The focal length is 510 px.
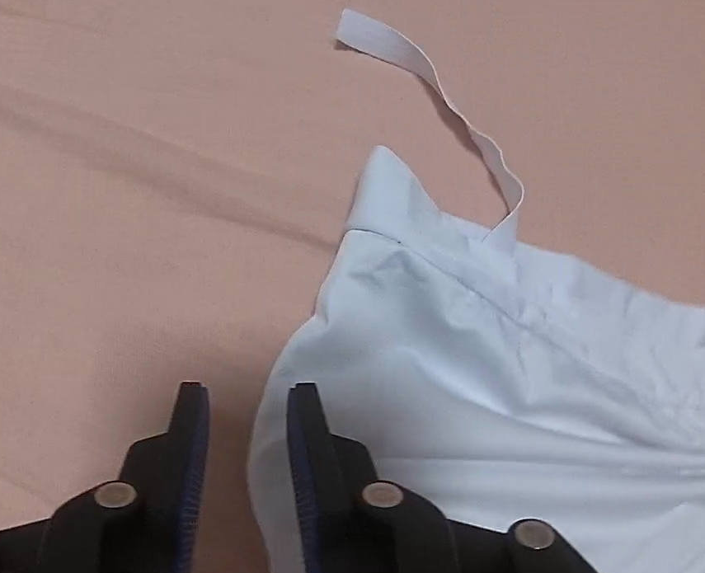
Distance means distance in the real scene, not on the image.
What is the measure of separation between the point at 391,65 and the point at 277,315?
130 mm

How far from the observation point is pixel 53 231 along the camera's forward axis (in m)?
0.17

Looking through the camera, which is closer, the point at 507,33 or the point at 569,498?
the point at 569,498

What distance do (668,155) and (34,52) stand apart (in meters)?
0.35

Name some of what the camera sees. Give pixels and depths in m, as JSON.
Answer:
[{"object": "peach bed sheet", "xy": [4, 113], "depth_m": 0.174}, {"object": "white garment", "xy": [540, 403], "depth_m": 0.188}]

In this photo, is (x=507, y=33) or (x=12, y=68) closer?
(x=12, y=68)

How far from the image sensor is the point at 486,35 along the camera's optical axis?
247 millimetres

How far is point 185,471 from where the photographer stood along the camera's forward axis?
0.263 feet

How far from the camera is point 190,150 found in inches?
7.47

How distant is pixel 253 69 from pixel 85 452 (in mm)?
171

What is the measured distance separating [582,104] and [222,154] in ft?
0.65

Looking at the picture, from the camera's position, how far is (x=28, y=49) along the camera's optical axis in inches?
7.22

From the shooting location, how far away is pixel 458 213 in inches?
8.21

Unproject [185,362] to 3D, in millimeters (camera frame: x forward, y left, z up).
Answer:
(170, 58, -27)

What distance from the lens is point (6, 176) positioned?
16.8cm

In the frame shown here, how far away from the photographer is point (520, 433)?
18.4 cm

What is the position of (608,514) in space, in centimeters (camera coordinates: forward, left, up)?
(18.7, -11.6, -9.7)
